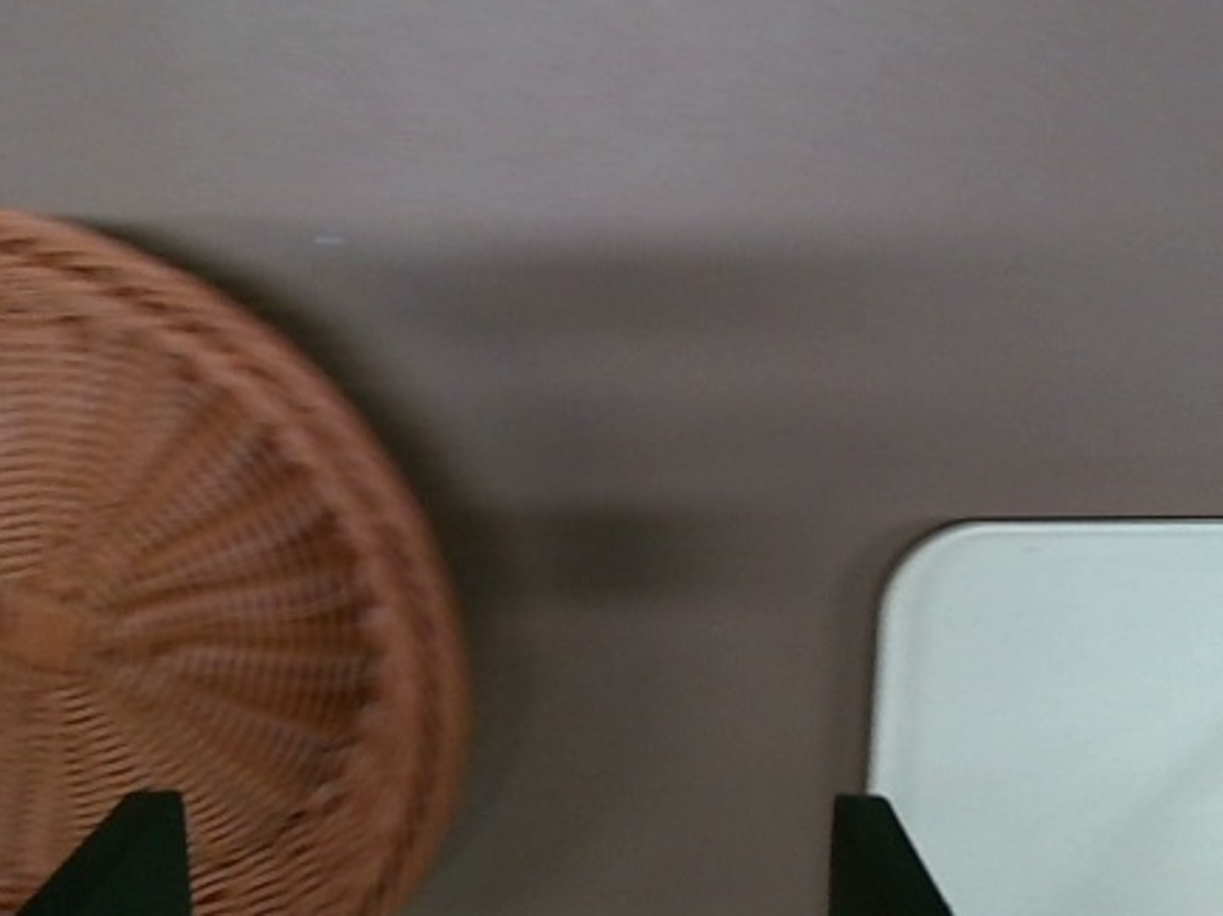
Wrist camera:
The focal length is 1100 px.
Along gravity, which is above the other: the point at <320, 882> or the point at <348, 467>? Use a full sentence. Of the point at <320, 882> and the point at <348, 467>, the point at <348, 467> is higher.
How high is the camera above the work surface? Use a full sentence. The lens's height over the work surface is 35.7 cm.
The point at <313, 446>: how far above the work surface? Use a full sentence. Relative to the work surface, the height of the point at <313, 446> is 6.1 cm.
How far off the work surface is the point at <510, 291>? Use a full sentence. Relative to the work surface, the height of the point at <510, 291> is 0.0 cm.
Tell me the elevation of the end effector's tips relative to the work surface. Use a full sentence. The fingertips are 21.5 cm off the work surface.
